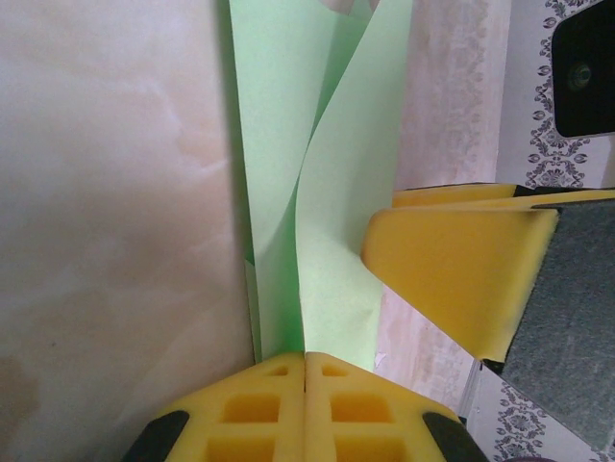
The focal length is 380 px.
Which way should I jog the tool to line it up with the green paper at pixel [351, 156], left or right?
right
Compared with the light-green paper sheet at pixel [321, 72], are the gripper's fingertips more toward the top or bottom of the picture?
bottom
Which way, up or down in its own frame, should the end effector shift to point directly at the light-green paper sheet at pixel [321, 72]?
up
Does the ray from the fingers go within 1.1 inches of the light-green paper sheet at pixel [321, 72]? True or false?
false
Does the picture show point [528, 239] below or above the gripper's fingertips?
above
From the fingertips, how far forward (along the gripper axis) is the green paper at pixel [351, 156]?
31 millimeters
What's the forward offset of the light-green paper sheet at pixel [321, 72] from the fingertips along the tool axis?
29 millimeters
